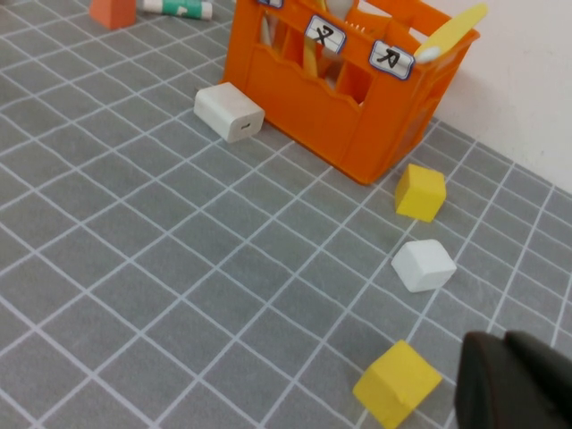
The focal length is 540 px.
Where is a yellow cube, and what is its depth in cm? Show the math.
Pixel: (395, 385)
Endpoints: (369, 410), (422, 357)
Size in pixels = √((422 - 369)² + (410 - 357)²) = 75 px
True size ≈ 4.8 cm
Depth = focal length · true size / size in pixels = 540 · 4.8 / 75 = 34.6 cm
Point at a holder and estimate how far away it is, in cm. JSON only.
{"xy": [349, 99], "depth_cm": 49.1}
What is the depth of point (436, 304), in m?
0.436
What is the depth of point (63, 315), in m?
0.345
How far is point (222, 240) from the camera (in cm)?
42.3
